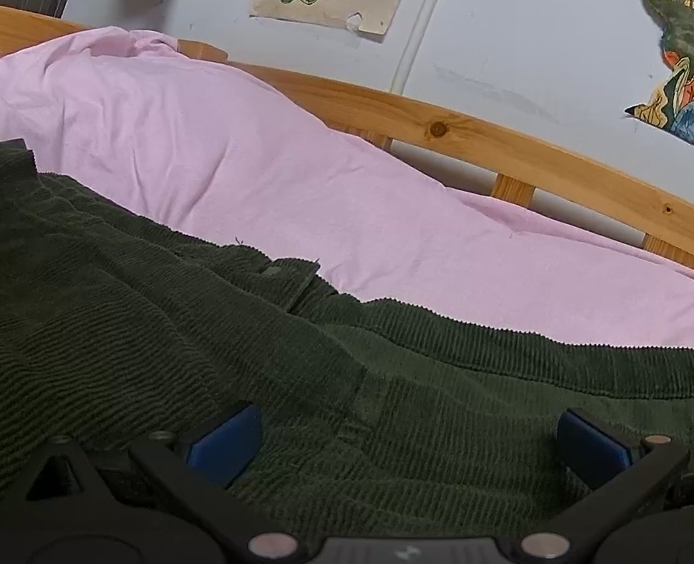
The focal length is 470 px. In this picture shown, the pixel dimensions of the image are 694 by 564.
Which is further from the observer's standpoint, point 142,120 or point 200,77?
point 200,77

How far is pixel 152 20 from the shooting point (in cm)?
81.2

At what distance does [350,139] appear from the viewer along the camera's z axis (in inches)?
21.59

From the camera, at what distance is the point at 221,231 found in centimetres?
35.0

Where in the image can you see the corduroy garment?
[155,316]

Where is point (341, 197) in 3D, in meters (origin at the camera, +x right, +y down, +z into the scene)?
(-0.006, -0.081, 0.445)

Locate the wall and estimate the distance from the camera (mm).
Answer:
[530,22], 536 mm

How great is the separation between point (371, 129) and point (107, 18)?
82.0 centimetres

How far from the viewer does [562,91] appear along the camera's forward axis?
0.53 metres

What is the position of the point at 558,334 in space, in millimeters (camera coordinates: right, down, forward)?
(151, 37, 307)

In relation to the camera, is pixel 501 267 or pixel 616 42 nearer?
pixel 501 267

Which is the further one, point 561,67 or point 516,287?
point 561,67

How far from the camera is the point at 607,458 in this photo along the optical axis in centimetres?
8.9

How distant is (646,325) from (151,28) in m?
1.00

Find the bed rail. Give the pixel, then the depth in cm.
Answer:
(530, 141), 49.5 cm

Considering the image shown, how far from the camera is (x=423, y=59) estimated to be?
0.61 m

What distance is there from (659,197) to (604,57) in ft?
0.71

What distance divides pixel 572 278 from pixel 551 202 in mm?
144

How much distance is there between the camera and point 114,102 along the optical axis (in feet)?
1.21

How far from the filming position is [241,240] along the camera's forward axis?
0.35 meters
